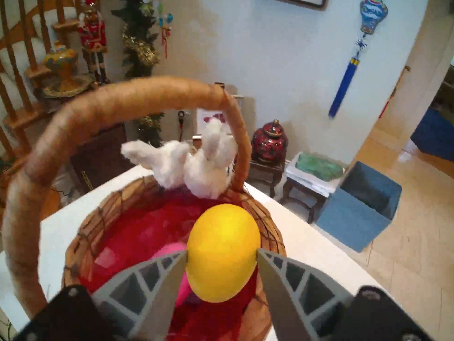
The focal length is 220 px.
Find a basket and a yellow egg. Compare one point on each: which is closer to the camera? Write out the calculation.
Basket: at (269, 230), depth ≈ 25.0 cm
Yellow egg: at (223, 252), depth ≈ 11.7 cm
Depths: 11.7 < 25.0
Closer: yellow egg
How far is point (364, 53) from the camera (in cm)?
97.4
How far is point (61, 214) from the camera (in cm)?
37.6
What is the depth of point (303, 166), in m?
1.28
